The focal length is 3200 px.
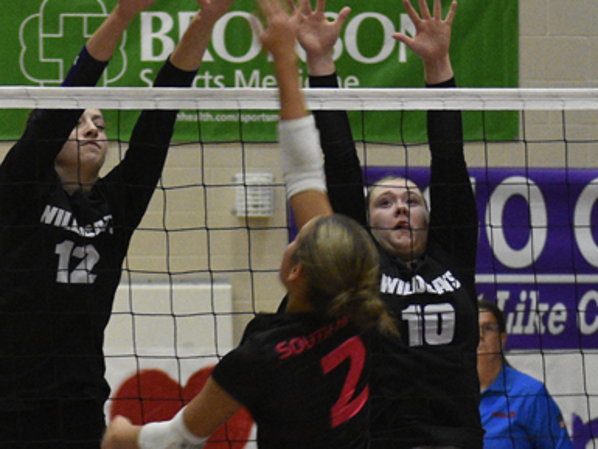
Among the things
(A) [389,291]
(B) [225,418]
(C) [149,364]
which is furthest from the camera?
(C) [149,364]

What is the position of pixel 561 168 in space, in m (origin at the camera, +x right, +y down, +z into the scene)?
(1.39, -0.30, 17.00)

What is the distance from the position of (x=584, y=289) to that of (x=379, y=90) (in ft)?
28.4

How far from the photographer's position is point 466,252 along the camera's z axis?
29.0 feet

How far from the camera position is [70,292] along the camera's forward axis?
8808 mm

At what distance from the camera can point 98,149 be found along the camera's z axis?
8955 mm

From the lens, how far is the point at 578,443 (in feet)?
55.3

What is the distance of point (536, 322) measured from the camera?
55.9 feet

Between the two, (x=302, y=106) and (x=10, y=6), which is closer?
(x=302, y=106)

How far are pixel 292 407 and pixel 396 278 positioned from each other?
68.1 inches

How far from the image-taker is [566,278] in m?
17.2

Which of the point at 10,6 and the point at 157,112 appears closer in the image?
the point at 157,112

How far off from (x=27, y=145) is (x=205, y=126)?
837 cm

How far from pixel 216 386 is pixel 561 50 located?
10.6 metres

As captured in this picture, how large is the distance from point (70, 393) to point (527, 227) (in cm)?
900

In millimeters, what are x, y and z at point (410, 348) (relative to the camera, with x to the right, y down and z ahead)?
(296, 329, 8472)

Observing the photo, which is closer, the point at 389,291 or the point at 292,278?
the point at 292,278

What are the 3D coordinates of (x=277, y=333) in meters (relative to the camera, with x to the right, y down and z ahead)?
(-0.05, 0.24, 7.00)

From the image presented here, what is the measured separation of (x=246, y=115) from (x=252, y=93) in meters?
7.98

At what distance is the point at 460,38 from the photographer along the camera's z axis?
674 inches

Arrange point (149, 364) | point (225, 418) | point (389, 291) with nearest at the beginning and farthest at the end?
1. point (225, 418)
2. point (389, 291)
3. point (149, 364)

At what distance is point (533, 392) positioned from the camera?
11.9m

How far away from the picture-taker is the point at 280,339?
6.96 meters
